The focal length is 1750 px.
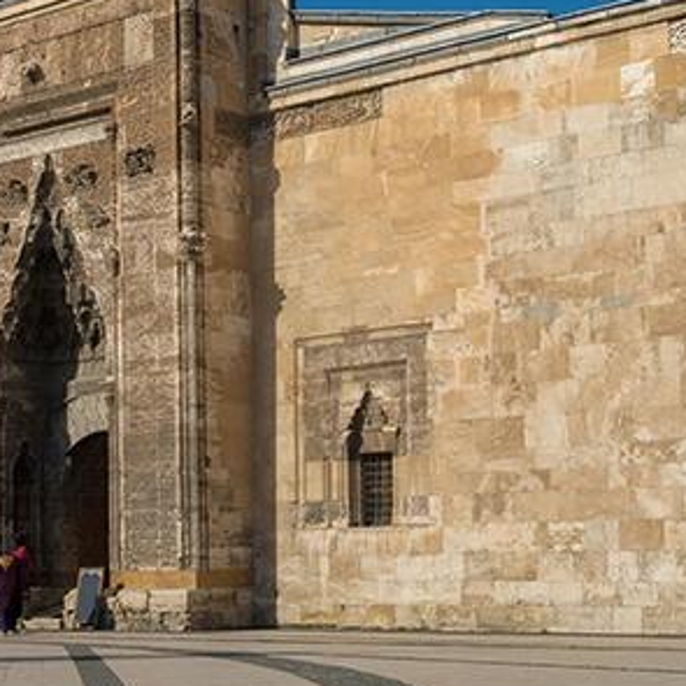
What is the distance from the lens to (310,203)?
75.1 ft

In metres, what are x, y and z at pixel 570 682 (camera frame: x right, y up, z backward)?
(1.55, -2.32, -12.19)

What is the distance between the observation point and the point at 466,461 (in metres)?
20.9

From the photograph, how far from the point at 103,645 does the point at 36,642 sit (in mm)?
1347

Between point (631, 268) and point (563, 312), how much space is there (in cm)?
100

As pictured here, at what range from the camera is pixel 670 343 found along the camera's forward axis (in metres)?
19.2

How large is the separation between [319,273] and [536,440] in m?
4.06

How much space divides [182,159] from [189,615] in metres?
5.81

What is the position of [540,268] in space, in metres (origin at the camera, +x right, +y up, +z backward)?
(2.29, 0.87, -20.46)

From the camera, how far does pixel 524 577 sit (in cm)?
2029

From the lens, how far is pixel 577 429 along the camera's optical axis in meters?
19.9

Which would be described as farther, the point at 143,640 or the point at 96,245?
the point at 96,245

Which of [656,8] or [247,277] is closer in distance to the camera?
[656,8]

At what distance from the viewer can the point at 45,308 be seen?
25.5m

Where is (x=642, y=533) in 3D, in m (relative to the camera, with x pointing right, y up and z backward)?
(3.26, -2.07, -19.33)

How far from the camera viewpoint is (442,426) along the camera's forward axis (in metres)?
21.2

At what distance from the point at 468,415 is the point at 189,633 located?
4.33m

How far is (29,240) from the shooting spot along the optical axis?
24.8 m

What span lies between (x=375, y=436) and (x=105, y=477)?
5.79 m

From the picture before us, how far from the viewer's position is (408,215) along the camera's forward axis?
21.8m
